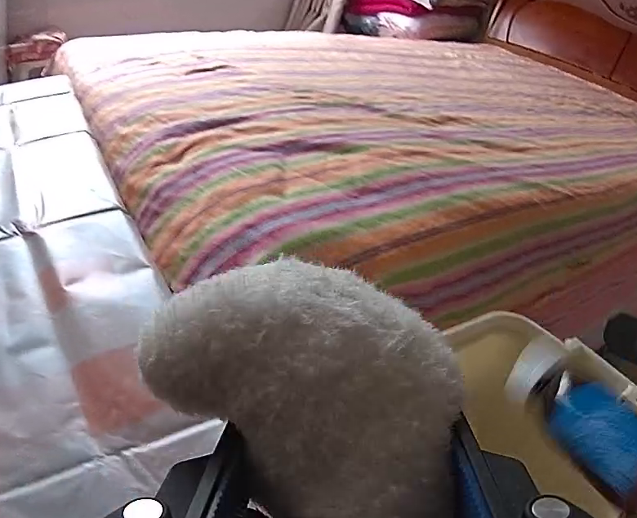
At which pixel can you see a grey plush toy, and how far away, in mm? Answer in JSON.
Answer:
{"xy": [315, 453], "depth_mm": 97}

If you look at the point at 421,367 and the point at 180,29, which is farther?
the point at 180,29

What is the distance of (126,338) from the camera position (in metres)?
0.29

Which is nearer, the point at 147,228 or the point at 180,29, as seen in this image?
the point at 147,228

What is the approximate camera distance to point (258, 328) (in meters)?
0.11

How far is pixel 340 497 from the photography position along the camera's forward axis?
93mm

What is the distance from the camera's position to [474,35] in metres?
2.48

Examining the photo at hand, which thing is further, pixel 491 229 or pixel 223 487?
pixel 491 229

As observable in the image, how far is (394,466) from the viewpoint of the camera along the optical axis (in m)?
0.09

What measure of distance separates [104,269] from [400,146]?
39.2 centimetres

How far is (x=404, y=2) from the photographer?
2.35 metres

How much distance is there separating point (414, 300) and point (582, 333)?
0.47 metres

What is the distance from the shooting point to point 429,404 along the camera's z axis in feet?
0.33

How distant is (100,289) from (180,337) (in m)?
0.25

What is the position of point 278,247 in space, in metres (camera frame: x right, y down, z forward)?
(-0.032, -0.009, 0.392)

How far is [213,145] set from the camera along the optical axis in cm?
55.5

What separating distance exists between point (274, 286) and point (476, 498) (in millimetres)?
64

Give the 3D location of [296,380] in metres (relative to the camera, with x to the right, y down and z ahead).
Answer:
(-0.005, 0.025, 0.101)
